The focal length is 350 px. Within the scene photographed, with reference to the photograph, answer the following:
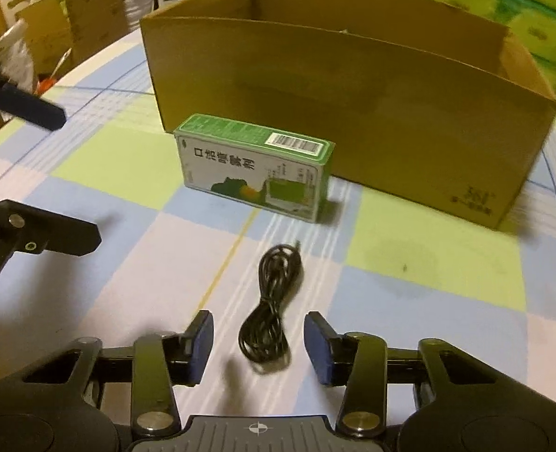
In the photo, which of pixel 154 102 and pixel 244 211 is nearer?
pixel 244 211

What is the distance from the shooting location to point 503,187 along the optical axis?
23.1 centimetres

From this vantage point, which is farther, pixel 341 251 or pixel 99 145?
pixel 99 145

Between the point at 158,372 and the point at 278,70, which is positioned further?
the point at 278,70

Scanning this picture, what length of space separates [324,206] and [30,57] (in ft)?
4.023

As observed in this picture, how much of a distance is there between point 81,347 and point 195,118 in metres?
0.215

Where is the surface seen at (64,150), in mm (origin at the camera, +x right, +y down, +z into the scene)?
(-234, -85, 329)

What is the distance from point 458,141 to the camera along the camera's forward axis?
223mm

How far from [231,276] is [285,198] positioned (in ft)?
0.228

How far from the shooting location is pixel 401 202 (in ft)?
0.920

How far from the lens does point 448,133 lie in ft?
0.730

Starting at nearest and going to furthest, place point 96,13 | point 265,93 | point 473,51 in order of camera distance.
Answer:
point 265,93 → point 473,51 → point 96,13

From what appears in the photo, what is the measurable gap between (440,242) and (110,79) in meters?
0.478

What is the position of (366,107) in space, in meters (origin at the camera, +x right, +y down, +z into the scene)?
(0.064, -0.085, 0.237)

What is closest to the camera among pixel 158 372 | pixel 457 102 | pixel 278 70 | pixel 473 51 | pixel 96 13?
pixel 158 372

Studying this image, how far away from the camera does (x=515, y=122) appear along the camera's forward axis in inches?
7.49

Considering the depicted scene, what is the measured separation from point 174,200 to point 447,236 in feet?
0.728

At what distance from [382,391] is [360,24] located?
42.4 cm

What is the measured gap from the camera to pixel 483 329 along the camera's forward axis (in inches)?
7.92

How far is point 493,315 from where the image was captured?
0.208 metres

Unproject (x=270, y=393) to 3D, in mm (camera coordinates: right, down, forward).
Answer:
(-4, 91, 177)

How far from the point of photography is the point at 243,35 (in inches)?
9.07

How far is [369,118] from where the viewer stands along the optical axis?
244mm
